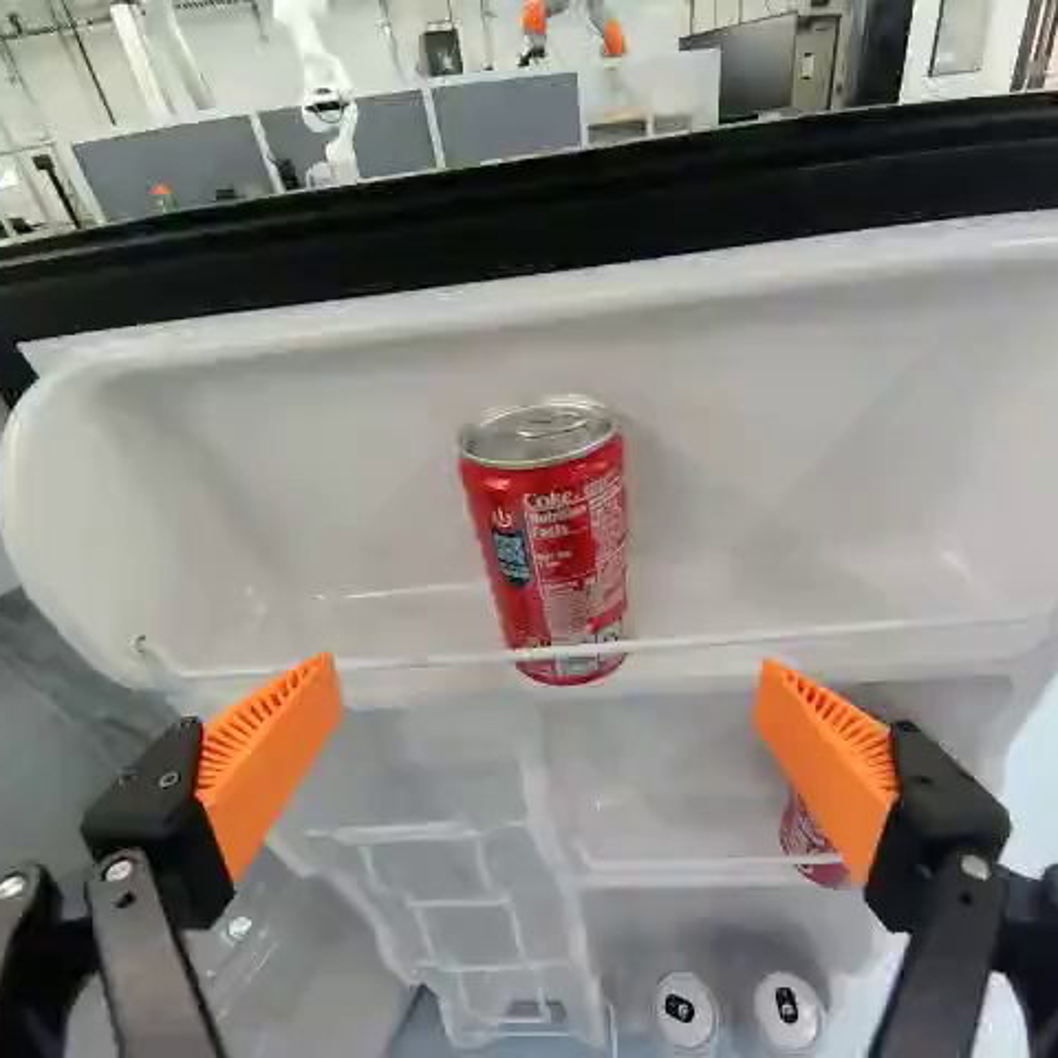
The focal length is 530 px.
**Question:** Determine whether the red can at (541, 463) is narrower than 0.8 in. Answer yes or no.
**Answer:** No

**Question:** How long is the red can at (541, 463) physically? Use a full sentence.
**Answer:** At full length, the red can at (541, 463) measures close to 3.4 in.

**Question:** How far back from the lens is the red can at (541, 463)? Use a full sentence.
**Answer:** Relative to the camera, the red can at (541, 463) sits at a depth of 6.1 in.

